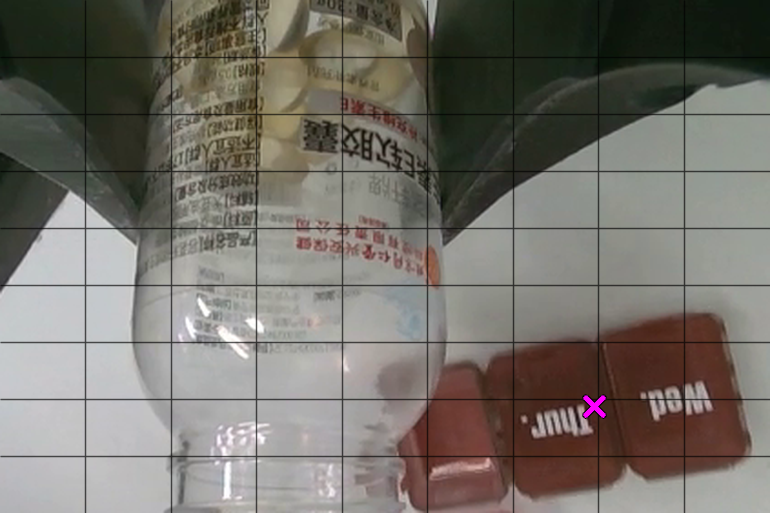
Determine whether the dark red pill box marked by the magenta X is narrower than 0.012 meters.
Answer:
No
